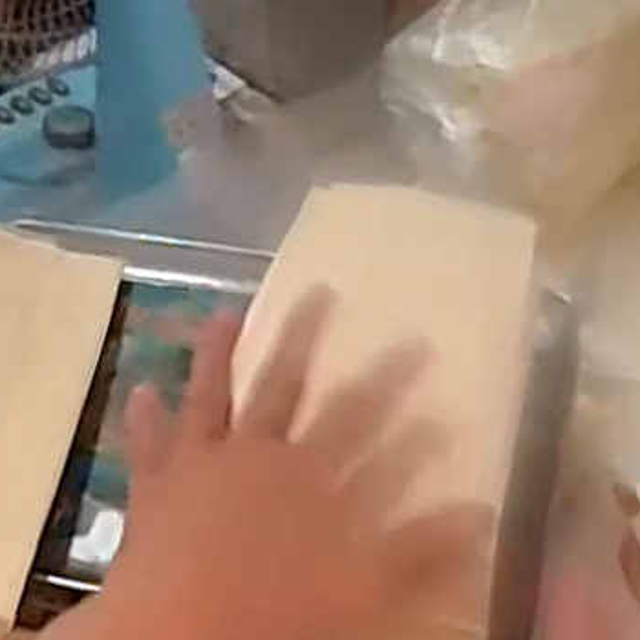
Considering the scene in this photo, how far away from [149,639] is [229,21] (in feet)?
2.57

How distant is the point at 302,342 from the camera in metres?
0.46

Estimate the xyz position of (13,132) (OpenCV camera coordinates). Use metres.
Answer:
(-0.231, -0.142, 0.927)

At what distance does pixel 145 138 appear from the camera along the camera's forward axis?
792mm

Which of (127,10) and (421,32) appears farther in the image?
(421,32)

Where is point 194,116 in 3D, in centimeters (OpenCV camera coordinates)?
(-8.1, -13.2, 79.7)

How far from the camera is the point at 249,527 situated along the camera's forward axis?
408 mm

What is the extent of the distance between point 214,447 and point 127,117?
0.41 m

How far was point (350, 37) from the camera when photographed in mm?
950

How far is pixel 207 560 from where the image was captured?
1.294 ft

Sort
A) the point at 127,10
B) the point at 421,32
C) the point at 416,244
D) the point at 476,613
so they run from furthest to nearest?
the point at 421,32, the point at 127,10, the point at 416,244, the point at 476,613

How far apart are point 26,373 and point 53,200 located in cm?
27.0

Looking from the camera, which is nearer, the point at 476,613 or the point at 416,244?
the point at 476,613

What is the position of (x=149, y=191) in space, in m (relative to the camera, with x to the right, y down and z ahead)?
(-0.113, -0.085, 0.812)

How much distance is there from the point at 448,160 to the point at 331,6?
0.21m

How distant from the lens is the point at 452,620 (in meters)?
0.42

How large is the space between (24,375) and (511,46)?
40.9cm

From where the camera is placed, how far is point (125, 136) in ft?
2.63

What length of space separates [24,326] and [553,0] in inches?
17.06

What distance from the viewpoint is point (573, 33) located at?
2.728 feet

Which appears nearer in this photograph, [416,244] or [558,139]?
[416,244]

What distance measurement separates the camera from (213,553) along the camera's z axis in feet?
1.30

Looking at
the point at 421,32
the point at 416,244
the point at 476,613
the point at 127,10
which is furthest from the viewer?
the point at 421,32
